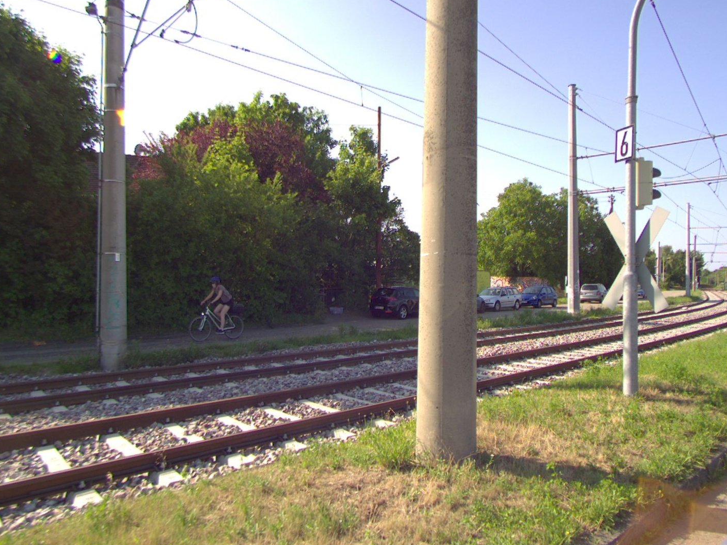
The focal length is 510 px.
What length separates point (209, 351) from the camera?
11.4m

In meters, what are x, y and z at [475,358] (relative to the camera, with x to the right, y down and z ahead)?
(2.25, 1.69, 10.42)

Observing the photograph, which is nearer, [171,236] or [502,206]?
[171,236]

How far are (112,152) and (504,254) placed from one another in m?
61.1

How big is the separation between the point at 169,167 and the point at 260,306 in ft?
19.5

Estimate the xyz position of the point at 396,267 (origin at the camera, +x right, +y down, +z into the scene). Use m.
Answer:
(1.77, -0.24, 27.51)

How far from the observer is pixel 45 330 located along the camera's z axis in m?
13.9

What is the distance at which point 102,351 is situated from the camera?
31.4 feet

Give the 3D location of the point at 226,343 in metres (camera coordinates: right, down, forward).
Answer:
(-3.79, 1.89, 13.92)

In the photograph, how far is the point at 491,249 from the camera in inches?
2309

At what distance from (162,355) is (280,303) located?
38.1 feet

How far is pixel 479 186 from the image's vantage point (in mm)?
3996

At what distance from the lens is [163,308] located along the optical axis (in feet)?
55.0

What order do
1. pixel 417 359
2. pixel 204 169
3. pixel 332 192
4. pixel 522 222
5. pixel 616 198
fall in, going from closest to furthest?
pixel 417 359
pixel 204 169
pixel 332 192
pixel 522 222
pixel 616 198

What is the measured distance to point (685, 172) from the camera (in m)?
23.9

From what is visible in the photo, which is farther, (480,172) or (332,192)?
(332,192)

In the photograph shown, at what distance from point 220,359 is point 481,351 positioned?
20.1ft

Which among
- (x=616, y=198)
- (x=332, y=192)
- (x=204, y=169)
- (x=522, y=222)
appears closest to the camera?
(x=204, y=169)

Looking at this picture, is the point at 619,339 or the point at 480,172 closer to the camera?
the point at 480,172

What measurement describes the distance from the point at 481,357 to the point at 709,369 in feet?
13.5

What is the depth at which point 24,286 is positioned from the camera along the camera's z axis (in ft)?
50.3

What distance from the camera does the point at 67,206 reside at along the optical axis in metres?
15.6

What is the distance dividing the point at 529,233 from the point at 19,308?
164ft
